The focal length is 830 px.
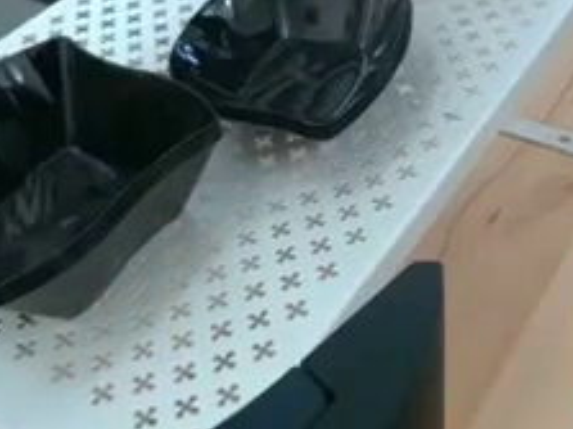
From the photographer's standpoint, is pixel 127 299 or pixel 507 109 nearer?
pixel 127 299

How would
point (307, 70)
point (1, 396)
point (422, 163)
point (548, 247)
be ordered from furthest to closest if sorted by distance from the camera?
point (548, 247) > point (307, 70) > point (422, 163) > point (1, 396)

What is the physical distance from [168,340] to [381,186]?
0.08 meters

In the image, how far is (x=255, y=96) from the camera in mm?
305

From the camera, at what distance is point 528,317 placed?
394 millimetres

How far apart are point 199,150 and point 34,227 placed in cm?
7.0

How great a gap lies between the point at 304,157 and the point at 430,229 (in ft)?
0.54

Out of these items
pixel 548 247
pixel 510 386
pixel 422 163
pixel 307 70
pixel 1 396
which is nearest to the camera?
pixel 1 396

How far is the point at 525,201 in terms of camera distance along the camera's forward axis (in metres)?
0.44

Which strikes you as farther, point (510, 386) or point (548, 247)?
point (548, 247)

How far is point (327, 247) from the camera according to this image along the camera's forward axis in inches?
10.47

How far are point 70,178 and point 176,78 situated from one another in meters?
0.05

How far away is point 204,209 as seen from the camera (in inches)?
11.37

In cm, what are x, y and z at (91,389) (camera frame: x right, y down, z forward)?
(-5.2, 4.8, 24.8)

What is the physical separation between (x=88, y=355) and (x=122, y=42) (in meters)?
0.16

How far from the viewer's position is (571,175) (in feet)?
1.47

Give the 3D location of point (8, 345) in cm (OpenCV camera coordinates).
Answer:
(-7.9, 3.8, 26.5)

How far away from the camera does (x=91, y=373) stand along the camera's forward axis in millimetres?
252

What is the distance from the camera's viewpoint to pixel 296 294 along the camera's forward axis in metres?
0.26

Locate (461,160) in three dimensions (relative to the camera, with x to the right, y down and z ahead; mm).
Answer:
(61, -19, 285)

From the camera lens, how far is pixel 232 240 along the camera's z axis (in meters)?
0.28

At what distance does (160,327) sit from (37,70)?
104 mm

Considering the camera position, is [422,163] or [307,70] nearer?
[422,163]
